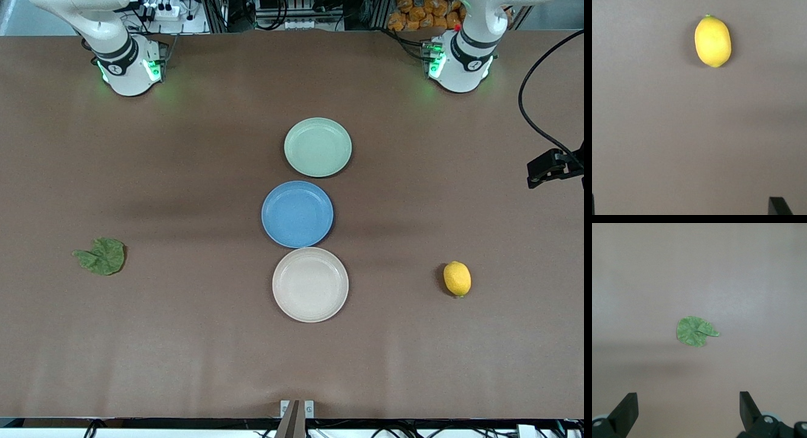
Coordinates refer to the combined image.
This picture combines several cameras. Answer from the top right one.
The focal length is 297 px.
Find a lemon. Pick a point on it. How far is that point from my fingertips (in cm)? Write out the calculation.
Where the fingertips would meet: at (681, 211), depth ≈ 16.4 cm
Lemon: at (712, 41), depth ≈ 49.6 cm
Forward = object depth − fingertip depth = 49.6 − 16.4 = 33.2 cm
Right of the fingertips ≈ 3.1 cm
Down from the fingertips ≈ -15.9 cm
Straight-line distance = √(forward² + right² + down²) = √(33.2² + 3.1² + (-15.9)²) = 36.9 cm
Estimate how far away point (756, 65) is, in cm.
56.5
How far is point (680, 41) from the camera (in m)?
0.557
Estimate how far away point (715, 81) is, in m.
0.571
